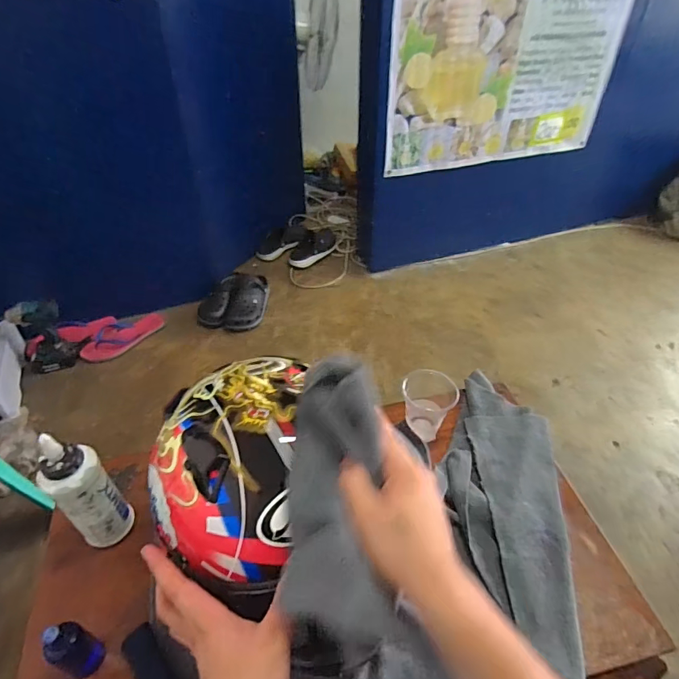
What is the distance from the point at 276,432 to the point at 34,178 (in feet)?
4.932

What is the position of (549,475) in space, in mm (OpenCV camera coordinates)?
(293, 190, 631)

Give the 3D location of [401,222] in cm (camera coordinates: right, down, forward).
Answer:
(23.3, -44.0, 170.2)

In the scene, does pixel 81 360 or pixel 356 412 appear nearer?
pixel 356 412

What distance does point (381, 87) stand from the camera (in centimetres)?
141.3

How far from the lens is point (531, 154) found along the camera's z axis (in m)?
1.714

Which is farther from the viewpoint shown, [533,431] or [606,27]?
[606,27]

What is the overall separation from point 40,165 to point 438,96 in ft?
4.205

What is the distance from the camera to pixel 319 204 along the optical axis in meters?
2.079

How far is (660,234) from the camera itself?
189.5cm

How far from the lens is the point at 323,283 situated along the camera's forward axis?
67.24 inches

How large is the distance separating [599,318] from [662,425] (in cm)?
46.4

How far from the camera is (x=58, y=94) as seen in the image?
4.341 ft

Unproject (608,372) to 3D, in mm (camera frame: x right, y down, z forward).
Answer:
(894, 109, 1503)

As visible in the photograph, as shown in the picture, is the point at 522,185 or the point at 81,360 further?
the point at 522,185

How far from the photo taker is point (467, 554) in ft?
1.820

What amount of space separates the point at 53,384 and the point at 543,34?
1.881m

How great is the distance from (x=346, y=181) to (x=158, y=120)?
0.989m

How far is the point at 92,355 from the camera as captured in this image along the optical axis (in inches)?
56.46

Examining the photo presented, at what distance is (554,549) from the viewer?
55.7cm

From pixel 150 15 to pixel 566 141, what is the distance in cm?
146.5

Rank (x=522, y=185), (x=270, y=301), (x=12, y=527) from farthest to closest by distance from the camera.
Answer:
(x=522, y=185) → (x=270, y=301) → (x=12, y=527)

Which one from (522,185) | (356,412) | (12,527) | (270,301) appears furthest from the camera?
(522,185)
